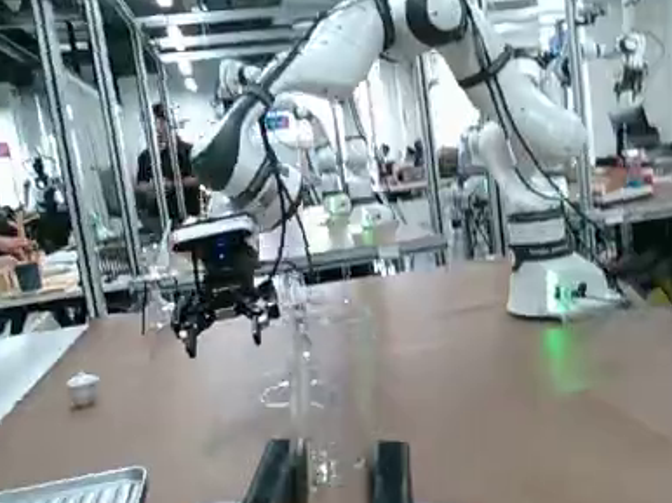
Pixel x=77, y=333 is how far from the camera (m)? 1.759 m.
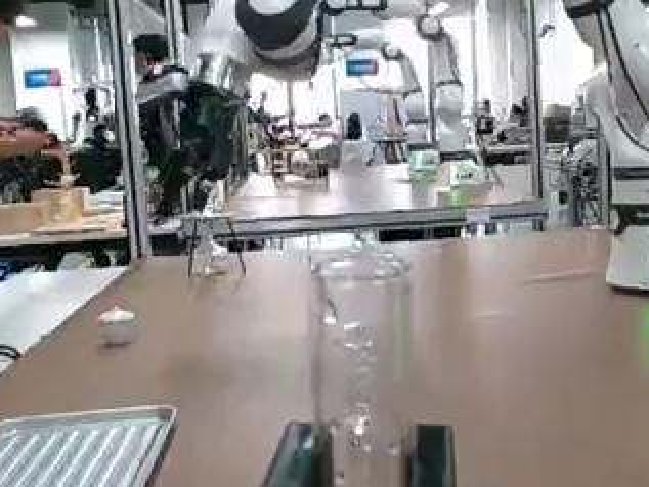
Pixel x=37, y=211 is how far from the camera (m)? 2.787 m.
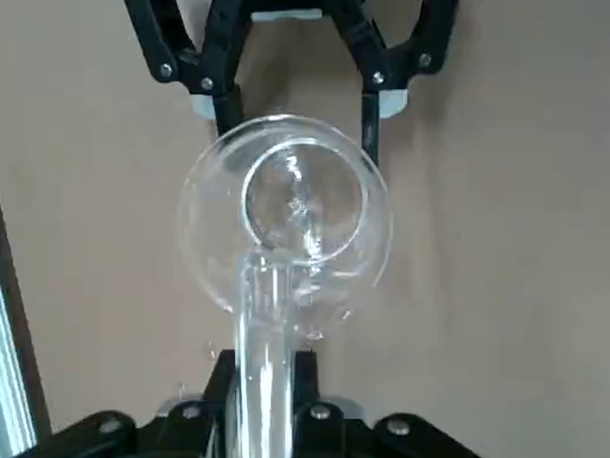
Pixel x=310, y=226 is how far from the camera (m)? 0.219 m.
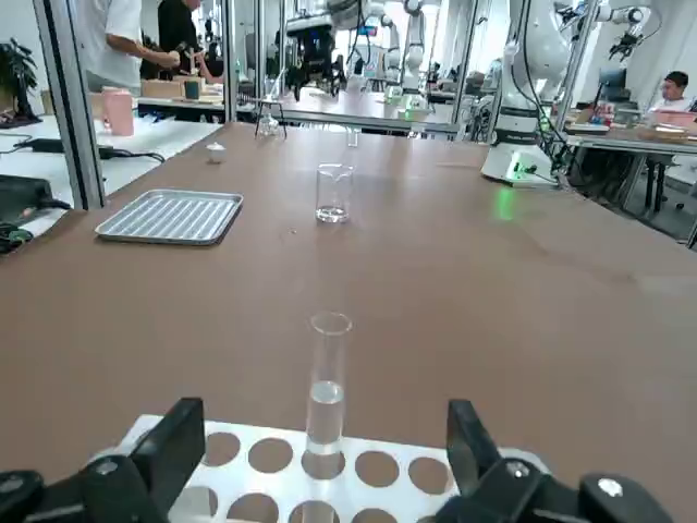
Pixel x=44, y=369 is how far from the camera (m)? 0.395 m.
